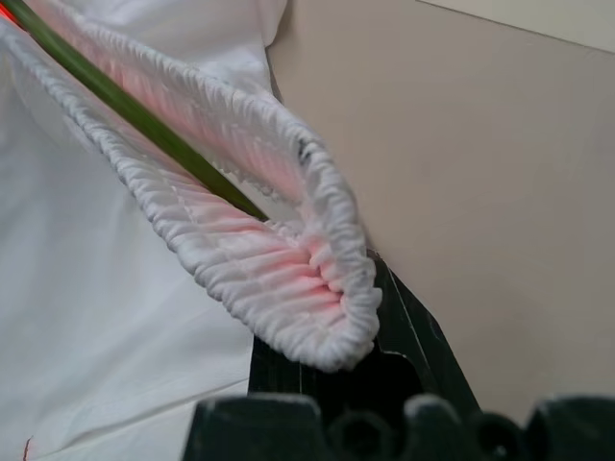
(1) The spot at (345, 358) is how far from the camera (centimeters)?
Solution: approx. 5.7 centimeters
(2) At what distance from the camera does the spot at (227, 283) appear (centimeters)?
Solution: approx. 6.3 centimeters
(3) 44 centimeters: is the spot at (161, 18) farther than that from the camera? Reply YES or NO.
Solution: NO
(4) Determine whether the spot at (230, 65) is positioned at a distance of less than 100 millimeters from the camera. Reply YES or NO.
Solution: NO
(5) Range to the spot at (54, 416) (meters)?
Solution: approx. 0.158 meters
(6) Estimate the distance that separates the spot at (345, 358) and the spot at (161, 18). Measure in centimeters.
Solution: approx. 22.7 centimeters
